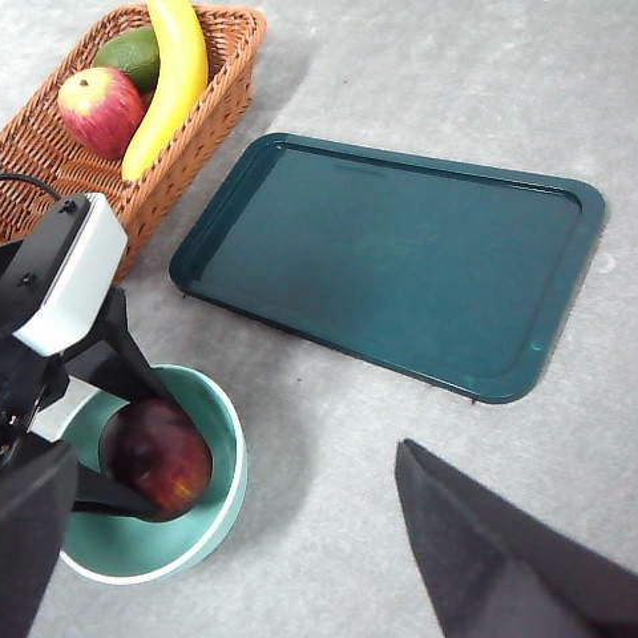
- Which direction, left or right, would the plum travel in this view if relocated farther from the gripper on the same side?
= left
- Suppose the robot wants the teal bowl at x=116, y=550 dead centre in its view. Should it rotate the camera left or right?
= left
